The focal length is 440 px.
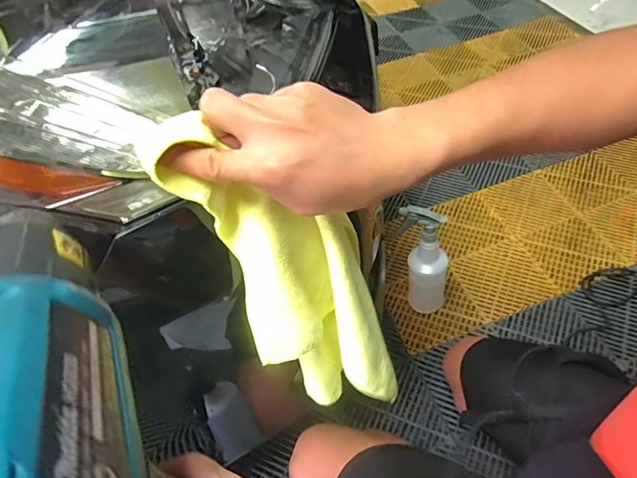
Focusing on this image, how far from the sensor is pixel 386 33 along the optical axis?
1.894m

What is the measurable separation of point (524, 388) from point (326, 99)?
0.527m

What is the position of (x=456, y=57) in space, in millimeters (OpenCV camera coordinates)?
(535, -692, 1700)

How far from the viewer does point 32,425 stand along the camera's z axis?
11.7 centimetres

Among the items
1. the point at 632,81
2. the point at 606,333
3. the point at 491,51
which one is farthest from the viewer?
the point at 491,51

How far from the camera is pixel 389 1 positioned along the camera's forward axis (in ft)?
7.105

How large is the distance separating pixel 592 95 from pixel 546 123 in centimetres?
3.7

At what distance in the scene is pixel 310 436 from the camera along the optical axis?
641 mm

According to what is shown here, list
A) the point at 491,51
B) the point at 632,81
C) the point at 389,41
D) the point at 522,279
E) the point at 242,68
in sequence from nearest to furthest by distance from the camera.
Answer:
1. the point at 632,81
2. the point at 242,68
3. the point at 522,279
4. the point at 491,51
5. the point at 389,41

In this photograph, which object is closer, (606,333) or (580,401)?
(580,401)

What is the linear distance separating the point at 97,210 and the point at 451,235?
0.964m

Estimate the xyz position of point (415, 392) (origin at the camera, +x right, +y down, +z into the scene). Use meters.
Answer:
(0.207, 0.324, 0.893)

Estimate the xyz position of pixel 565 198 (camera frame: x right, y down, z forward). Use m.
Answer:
(0.689, -0.113, 1.178)

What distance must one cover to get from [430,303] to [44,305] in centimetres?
89.1

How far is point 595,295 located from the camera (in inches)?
38.05

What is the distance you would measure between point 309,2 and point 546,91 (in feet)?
1.576

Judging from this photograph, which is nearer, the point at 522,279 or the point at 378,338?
the point at 378,338

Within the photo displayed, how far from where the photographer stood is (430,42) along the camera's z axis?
72.32 inches

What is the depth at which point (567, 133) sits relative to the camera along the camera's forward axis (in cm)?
32.1

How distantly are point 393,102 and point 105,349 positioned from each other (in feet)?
5.086

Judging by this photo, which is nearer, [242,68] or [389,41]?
[242,68]

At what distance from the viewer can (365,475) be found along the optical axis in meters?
0.569

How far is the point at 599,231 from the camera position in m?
1.094
